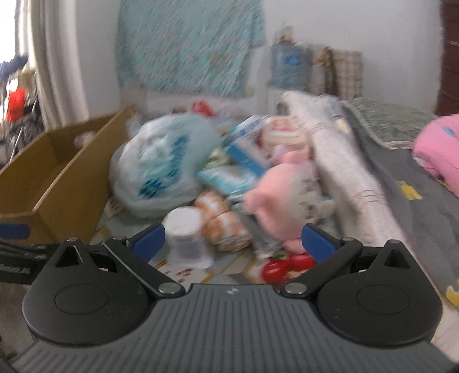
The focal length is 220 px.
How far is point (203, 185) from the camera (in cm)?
33.9
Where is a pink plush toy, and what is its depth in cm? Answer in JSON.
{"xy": [286, 200], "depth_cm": 23.4}
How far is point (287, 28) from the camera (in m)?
1.323
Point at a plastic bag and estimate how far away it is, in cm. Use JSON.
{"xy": [152, 172], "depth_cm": 31.2}
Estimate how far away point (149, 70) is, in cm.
164.0
